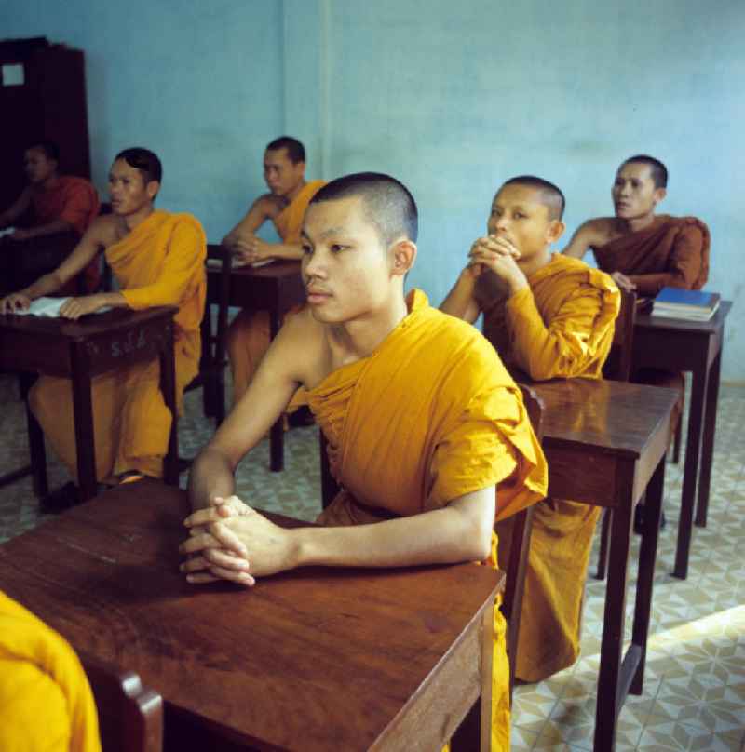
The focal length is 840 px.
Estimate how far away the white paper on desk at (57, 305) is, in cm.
310.9
